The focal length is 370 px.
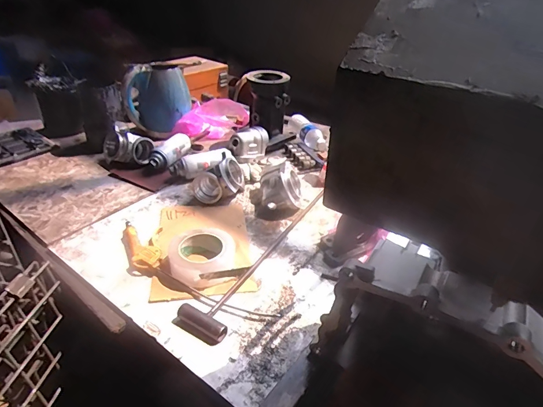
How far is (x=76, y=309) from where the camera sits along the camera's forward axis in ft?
2.302

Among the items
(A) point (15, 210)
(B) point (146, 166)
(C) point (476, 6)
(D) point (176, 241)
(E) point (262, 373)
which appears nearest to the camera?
(C) point (476, 6)

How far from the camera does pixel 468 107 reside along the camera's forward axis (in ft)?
0.642

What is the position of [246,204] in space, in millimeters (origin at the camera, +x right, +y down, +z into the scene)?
(-61, 2, 881)

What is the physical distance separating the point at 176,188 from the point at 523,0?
32.61 inches

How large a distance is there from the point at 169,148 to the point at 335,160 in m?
0.832

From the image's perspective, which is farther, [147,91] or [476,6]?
[147,91]

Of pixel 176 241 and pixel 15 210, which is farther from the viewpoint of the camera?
pixel 15 210

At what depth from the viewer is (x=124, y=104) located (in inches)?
44.52

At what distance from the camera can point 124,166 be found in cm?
100.3

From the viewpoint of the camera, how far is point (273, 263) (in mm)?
713

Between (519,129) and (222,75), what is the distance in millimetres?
1370

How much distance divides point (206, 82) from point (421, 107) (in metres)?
1.261

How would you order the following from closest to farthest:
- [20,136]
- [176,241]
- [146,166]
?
[176,241] → [146,166] → [20,136]

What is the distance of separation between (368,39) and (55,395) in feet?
2.484

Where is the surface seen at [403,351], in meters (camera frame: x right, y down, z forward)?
(0.166, 0.185, 0.461)

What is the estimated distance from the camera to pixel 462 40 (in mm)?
211

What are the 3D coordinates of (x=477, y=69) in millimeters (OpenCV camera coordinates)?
(111, -72, 198)

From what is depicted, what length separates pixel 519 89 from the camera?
0.184 meters

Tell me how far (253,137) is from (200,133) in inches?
9.97

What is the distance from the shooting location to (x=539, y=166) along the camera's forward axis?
19.4cm

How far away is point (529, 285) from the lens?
231 mm
